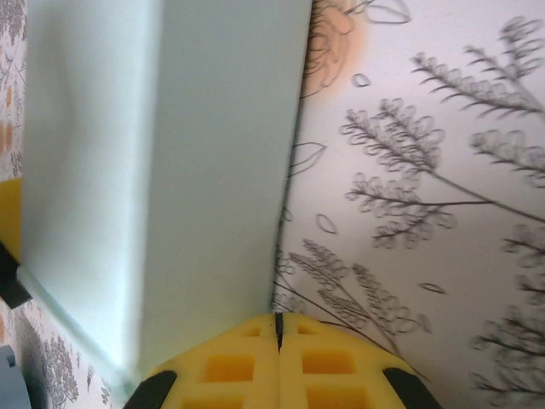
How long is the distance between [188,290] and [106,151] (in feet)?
0.12

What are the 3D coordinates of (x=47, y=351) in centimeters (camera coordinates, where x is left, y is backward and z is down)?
(17.1, -24.6, 11.0)

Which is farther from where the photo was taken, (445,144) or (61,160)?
(61,160)

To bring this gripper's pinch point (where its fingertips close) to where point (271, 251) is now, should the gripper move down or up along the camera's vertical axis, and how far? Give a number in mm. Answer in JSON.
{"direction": "up", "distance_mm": 22}

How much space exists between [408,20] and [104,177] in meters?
0.08

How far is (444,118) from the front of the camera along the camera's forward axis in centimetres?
6.9

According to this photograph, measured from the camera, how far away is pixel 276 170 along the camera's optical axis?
0.09 meters

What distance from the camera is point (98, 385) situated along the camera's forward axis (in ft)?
0.61

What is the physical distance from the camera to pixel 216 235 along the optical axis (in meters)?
0.08

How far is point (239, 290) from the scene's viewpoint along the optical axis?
0.283ft

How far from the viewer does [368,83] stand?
0.08m

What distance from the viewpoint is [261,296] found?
93mm

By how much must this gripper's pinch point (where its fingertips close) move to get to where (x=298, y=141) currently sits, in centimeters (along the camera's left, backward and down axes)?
(-0.5, 0.0, -5.3)

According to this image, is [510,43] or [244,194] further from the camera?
[244,194]

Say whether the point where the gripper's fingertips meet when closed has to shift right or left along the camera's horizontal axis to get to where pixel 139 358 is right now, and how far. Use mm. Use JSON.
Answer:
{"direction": "left", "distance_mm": 31}

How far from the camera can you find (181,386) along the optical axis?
2.27 inches

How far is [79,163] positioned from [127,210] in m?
0.03

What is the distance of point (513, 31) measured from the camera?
6.1 centimetres

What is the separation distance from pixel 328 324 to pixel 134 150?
0.208 ft

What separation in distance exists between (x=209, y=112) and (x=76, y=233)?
0.05m

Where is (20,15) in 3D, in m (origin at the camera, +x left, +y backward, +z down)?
(0.228, -0.294, -0.168)

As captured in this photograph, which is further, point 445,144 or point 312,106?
point 312,106

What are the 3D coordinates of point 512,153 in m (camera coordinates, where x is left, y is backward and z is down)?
(-0.044, -0.061, -0.009)

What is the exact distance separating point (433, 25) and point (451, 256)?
0.05m

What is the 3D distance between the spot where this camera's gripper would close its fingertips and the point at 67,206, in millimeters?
72
